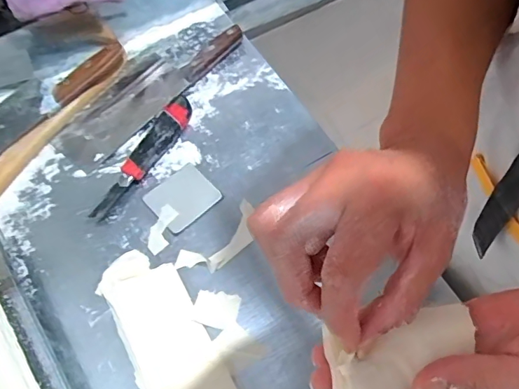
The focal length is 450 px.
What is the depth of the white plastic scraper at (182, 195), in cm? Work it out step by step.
Opposite edges: (157, 217), (206, 178)
Real size: about 8.5 cm
Size in pixels = sqrt((206 - 157)^2 + (217 - 178)^2) = 63 px
Depth = focal length * real size / size in pixels = 450 * 8.5 / 63 = 60.7 cm
